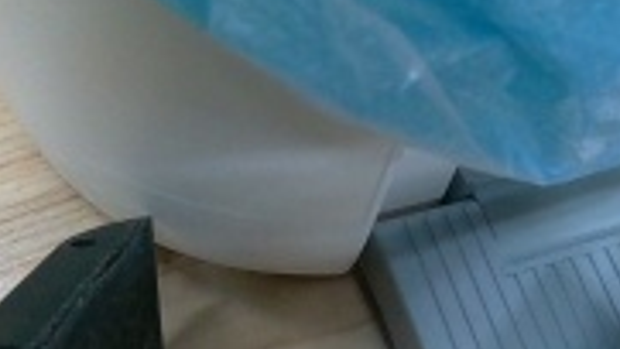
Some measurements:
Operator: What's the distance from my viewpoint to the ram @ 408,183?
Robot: I can't see the ram here.
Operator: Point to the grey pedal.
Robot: 560,330
